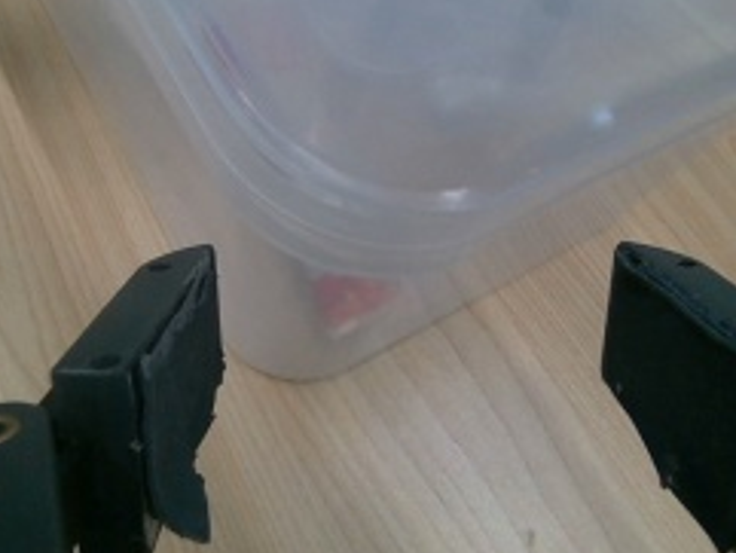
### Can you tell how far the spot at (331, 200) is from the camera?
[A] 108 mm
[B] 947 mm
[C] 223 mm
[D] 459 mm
A

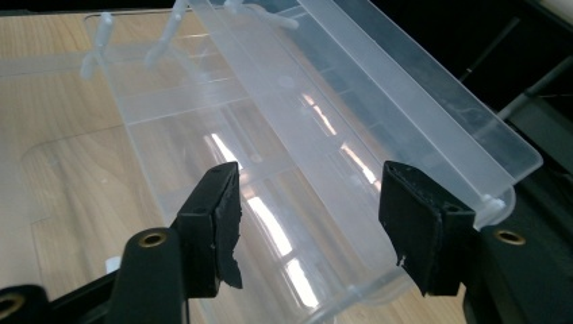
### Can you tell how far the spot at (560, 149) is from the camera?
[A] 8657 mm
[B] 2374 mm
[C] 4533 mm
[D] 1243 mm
D

